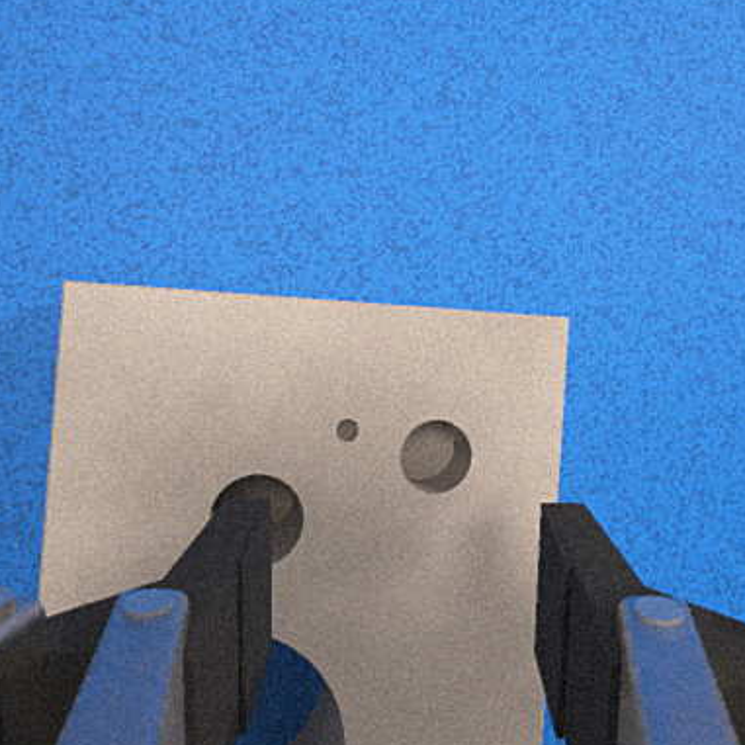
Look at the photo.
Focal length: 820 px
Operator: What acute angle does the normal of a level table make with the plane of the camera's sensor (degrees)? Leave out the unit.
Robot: 80
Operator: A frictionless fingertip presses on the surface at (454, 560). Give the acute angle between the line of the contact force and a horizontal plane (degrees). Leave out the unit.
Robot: 90
